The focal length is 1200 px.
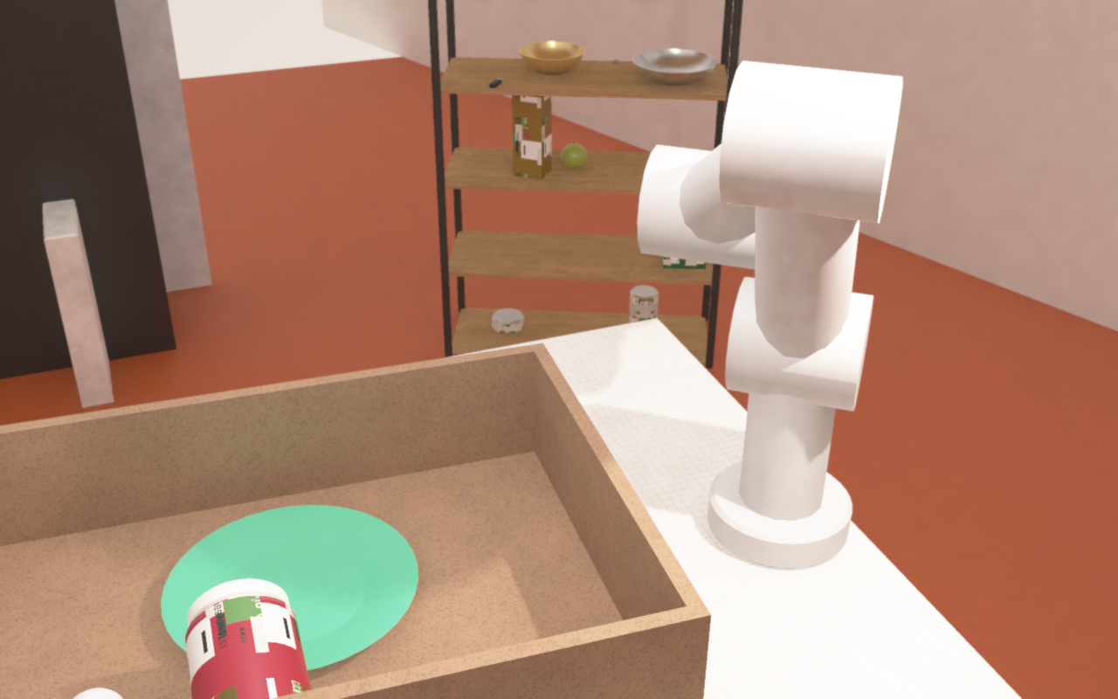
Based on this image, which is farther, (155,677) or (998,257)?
(998,257)

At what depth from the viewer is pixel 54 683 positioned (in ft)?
3.06

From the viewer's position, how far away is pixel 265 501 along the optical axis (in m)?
1.13

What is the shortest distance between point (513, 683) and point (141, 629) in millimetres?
360

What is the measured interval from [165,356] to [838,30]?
2.12 meters

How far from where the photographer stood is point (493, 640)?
975 millimetres

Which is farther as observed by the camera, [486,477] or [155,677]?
[486,477]

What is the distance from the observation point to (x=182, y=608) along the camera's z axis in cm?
98.6

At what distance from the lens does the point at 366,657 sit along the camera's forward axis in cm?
95.8

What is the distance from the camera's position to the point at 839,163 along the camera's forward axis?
2.536ft

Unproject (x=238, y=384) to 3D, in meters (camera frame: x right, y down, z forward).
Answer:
(-0.780, 0.084, 2.913)

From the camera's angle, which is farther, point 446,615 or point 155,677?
point 446,615

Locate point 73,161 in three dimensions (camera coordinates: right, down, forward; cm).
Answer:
(-111.2, -43.2, 274.0)

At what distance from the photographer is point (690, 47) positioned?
156.95 inches

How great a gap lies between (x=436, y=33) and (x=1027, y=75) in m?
1.58

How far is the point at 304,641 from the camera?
96.7cm

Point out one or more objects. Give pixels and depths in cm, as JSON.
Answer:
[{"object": "plate", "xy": [318, 571], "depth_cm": 104.1}]

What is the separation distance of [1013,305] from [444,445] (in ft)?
8.31
